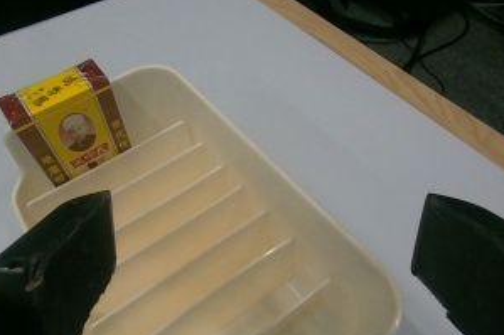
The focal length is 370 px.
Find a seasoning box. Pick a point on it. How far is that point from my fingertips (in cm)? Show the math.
Where the fingertips would meet: at (255, 216), depth ~ 11.2 cm
Seasoning box: at (63, 115), depth ~ 20.7 cm
Forward = object depth - fingertip depth = 20.7 - 11.2 = 9.5 cm
Right of the fingertips ~ -10.1 cm
Down from the fingertips ~ -5.2 cm
Straight-line distance = sqrt(forward**2 + right**2 + down**2) = sqrt(9.5**2 + (-10.1)**2 + (-5.2)**2) = 14.8 cm
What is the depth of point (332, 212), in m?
0.306
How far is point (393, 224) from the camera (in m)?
0.297
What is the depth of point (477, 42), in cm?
144.6
